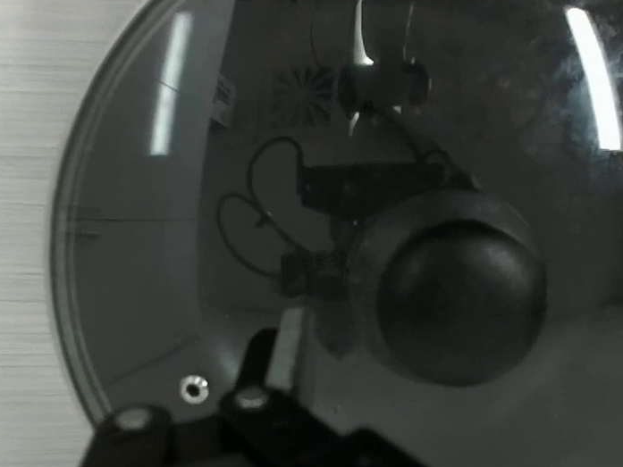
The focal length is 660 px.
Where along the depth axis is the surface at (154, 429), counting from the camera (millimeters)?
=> Around 106mm
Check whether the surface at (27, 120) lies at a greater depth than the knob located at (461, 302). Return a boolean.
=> True
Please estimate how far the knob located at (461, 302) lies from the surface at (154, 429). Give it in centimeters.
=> Around 9cm
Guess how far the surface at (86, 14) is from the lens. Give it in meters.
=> Around 0.32m
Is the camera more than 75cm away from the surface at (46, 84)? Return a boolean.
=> False
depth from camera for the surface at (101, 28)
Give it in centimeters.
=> Around 32cm
